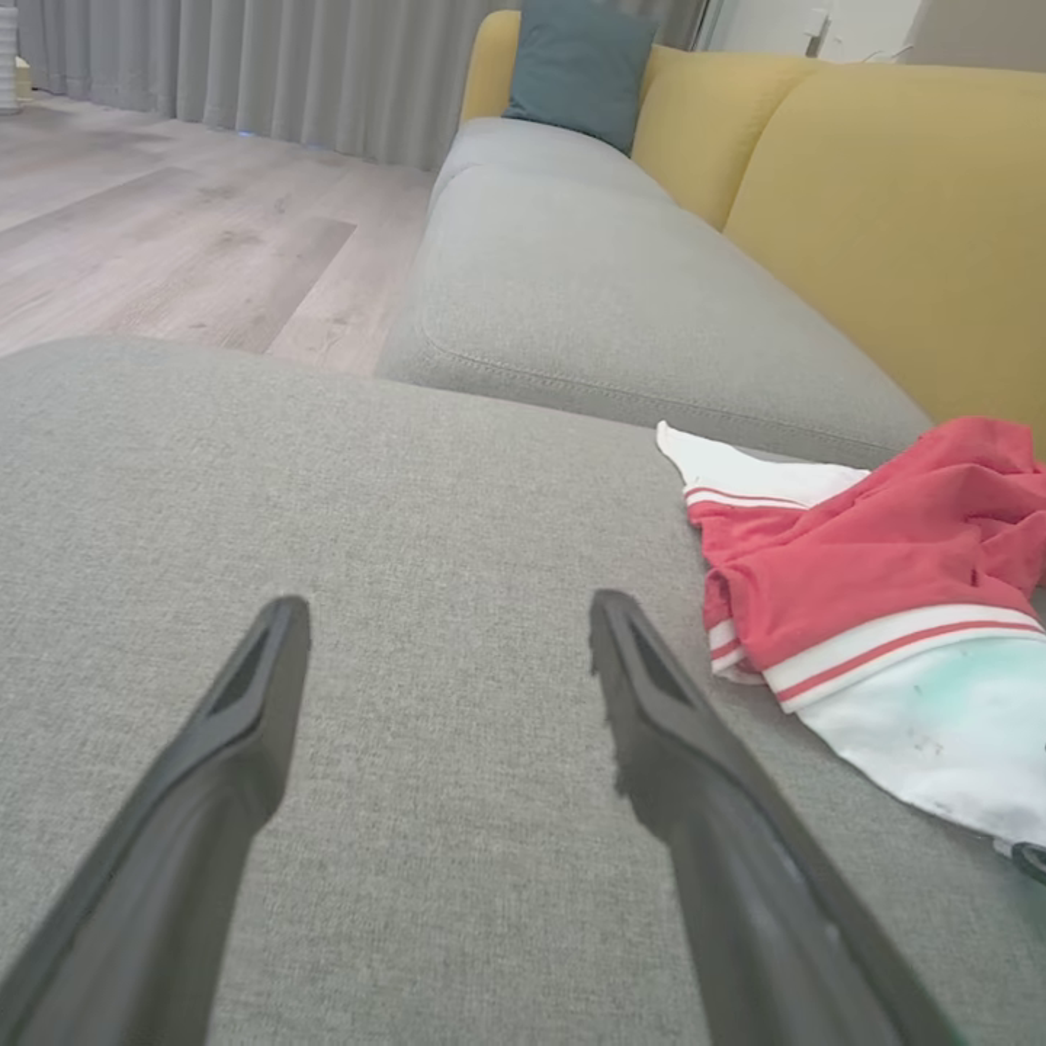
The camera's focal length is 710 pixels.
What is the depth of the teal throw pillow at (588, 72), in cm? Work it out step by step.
Real span: about 43.1 cm
Endpoints: (516, 56), (641, 84)
Span in pixels = sqrt((641 - 516)^2 + (84 - 56)^2) = 128 px
Depth = focal length * real span / span in pixels = 710 * 43.1 / 128 = 239.1 cm
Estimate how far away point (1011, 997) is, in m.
0.189
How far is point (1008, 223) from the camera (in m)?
0.710
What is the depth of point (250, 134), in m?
3.313
